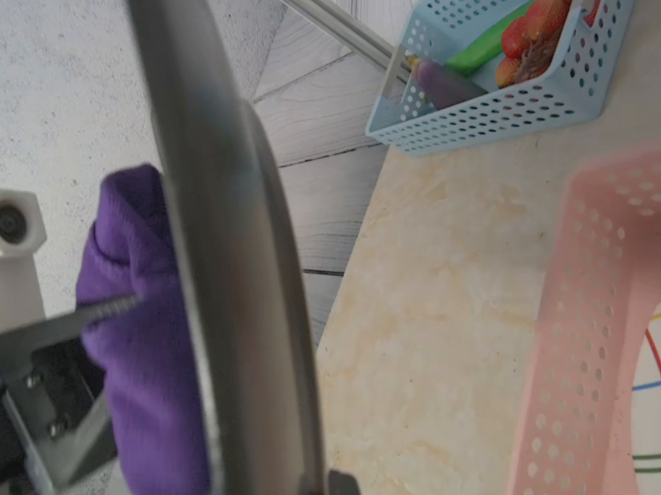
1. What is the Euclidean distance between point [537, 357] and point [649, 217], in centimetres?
I'd say 13.2cm.
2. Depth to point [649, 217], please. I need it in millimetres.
Depth: 359mm.
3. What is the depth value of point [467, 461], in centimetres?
Maybe 43.3cm.
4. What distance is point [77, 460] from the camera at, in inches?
Depth: 6.7in.
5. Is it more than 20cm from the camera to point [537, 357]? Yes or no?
yes
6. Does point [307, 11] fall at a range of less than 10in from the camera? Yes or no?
no
